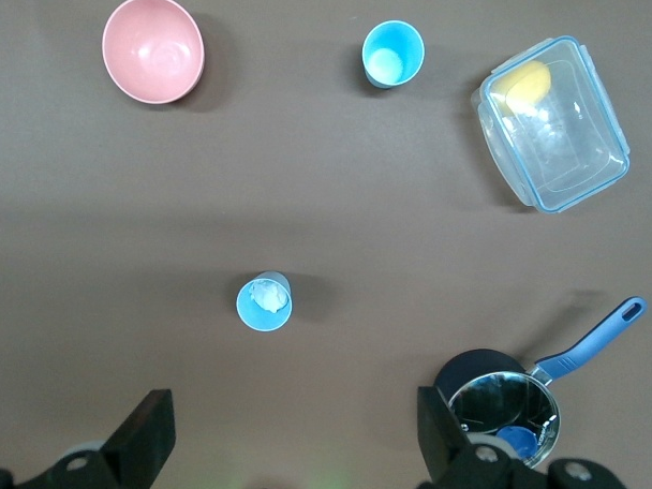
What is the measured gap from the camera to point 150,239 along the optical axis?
640 mm

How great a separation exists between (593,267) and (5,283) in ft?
3.04

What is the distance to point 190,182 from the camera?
62.2 centimetres

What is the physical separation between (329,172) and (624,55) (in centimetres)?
44.5

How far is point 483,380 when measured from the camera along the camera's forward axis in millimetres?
592

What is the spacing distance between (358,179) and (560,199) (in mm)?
277

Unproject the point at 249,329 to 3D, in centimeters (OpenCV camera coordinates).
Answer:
(-12.3, 13.7, 66.6)

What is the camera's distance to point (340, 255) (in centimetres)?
64.1

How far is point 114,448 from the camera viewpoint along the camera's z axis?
0.372ft

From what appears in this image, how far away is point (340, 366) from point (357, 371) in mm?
30

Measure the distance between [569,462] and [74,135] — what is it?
27.73 inches

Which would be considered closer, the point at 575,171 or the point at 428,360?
the point at 575,171

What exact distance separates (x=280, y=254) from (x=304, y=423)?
29.1cm

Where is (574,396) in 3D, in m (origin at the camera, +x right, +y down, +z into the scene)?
(0.407, 0.249, 0.677)

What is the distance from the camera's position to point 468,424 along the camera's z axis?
62.3 centimetres

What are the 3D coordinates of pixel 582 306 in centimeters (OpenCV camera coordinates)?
(40.4, 9.7, 64.9)

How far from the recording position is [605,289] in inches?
25.31

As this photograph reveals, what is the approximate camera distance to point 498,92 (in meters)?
0.53

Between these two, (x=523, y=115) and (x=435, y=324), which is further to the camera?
(x=435, y=324)

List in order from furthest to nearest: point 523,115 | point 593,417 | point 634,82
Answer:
point 593,417 → point 634,82 → point 523,115

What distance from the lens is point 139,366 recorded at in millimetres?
681

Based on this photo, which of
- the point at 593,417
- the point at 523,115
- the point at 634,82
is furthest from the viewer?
the point at 593,417

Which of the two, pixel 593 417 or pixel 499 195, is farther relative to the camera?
pixel 593 417
